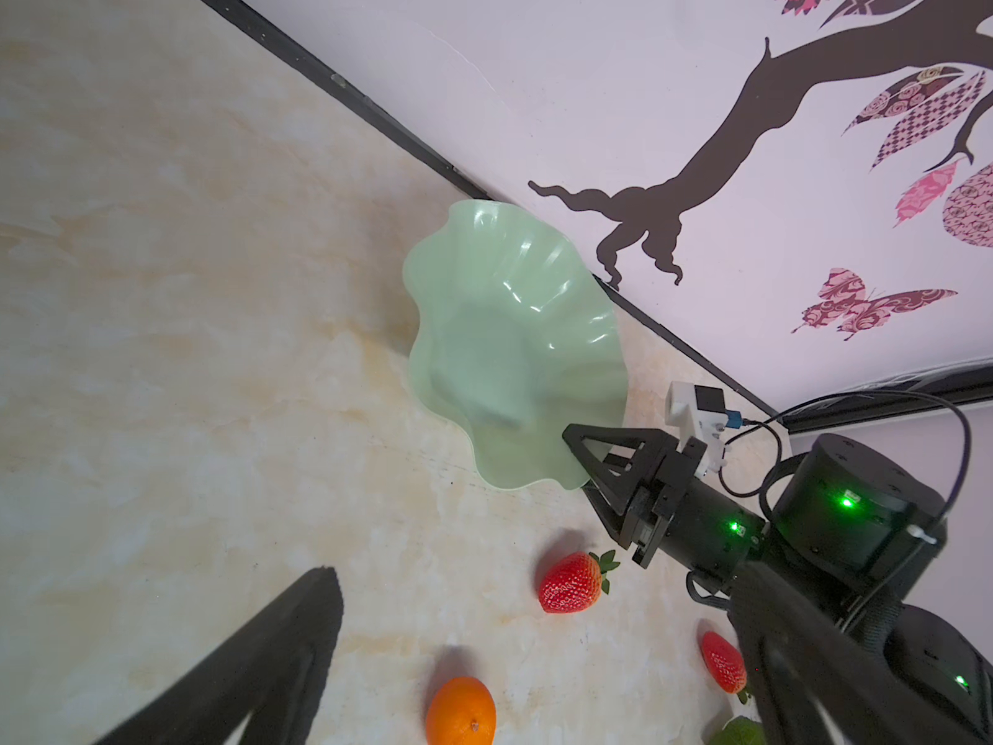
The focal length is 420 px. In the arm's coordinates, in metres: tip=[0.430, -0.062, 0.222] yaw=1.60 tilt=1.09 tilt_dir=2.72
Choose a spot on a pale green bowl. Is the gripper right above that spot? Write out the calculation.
Pale green bowl: at (516, 355)
Spot straight below the gripper: (294, 585)
Offset right in the image: about 0.153 m
Offset up in the image: about 0.181 m
Image right, in the arm's axes = (cos(yaw), sin(yaw)) = (cos(1.60), sin(1.60)) = (-0.029, 1.000)
Image up, in the arm's axes = (-sin(yaw), cos(yaw)) = (-1.000, -0.029)
Move = offset right * image right + offset up * image up = 0.153 * (-0.029, 1.000) + 0.181 * (-1.000, -0.029) = (-0.185, 0.148) m
New position = tip + move = (0.430, -0.062) + (-0.185, 0.148) = (0.245, 0.086) m
Distance to move = sqrt((-0.185)^2 + 0.148^2) = 0.237 m
Lined up (within 0.02 m)? 0.237 >= 0.02, so no
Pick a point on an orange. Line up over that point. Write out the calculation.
Orange: at (462, 715)
Spot straight below the gripper: (294, 585)
Offset right in the image: about 0.099 m
Offset up in the image: about -0.067 m
Image right, in the arm's axes = (cos(yaw), sin(yaw)) = (cos(1.60), sin(1.60)) = (-0.029, 1.000)
Image up, in the arm's axes = (-sin(yaw), cos(yaw)) = (-1.000, -0.029)
Move = offset right * image right + offset up * image up = 0.099 * (-0.029, 1.000) + (-0.067) * (-1.000, -0.029) = (0.064, 0.101) m
New position = tip + move = (0.430, -0.062) + (0.064, 0.101) = (0.494, 0.039) m
Distance to move = sqrt(0.064^2 + 0.101^2) = 0.120 m
Lined up before the move (within 0.02 m)? 0.120 >= 0.02, so no
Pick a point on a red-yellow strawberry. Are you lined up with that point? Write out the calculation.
Red-yellow strawberry: at (573, 585)
Spot straight below the gripper: (294, 585)
Offset right in the image: about 0.199 m
Offset up in the image: about -0.005 m
Image right, in the arm's axes = (cos(yaw), sin(yaw)) = (cos(1.60), sin(1.60)) = (-0.029, 1.000)
Image up, in the arm's axes = (-sin(yaw), cos(yaw)) = (-1.000, -0.029)
Move = offset right * image right + offset up * image up = 0.199 * (-0.029, 1.000) + (-0.005) * (-1.000, -0.029) = (-0.001, 0.199) m
New position = tip + move = (0.430, -0.062) + (-0.001, 0.199) = (0.429, 0.137) m
Distance to move = sqrt((-0.001)^2 + 0.199^2) = 0.199 m
Lined up (within 0.02 m)? 0.199 >= 0.02, so no
